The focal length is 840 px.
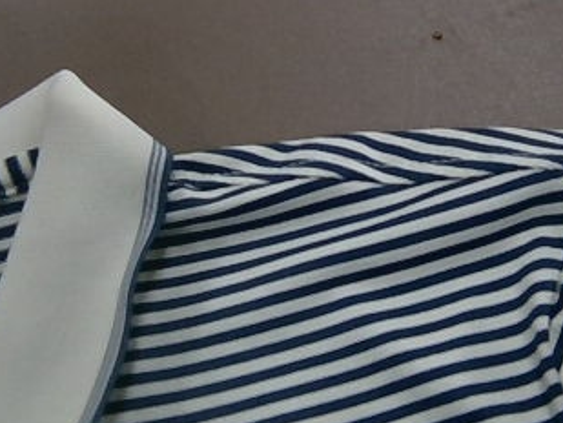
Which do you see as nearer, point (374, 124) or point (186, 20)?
point (374, 124)

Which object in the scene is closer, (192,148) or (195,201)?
(195,201)

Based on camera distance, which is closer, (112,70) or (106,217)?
(106,217)

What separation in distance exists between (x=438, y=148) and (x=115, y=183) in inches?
3.54

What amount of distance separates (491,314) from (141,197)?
99 mm

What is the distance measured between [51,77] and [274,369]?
10.7 centimetres

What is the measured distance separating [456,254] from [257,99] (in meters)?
0.08

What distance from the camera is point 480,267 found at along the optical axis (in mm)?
220

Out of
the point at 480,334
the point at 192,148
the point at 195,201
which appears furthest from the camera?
the point at 192,148

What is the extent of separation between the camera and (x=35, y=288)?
0.763 ft

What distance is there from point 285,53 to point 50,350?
11.0 cm

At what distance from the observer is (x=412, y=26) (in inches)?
10.03

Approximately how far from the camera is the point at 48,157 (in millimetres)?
242

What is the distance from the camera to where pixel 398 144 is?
23.6 centimetres

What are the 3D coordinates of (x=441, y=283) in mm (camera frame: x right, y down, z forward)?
(42, 19, 220)

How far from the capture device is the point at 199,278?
0.23 m

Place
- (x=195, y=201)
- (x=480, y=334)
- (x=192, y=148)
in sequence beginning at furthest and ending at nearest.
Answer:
(x=192, y=148) → (x=195, y=201) → (x=480, y=334)

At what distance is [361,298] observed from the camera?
222mm

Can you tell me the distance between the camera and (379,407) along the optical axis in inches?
8.37

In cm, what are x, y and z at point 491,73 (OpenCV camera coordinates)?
(6.2, -4.1, 24.4)

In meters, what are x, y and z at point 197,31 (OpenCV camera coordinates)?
(-0.027, -0.057, 0.268)

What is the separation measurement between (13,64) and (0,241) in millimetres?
64

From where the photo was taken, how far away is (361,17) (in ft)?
0.85
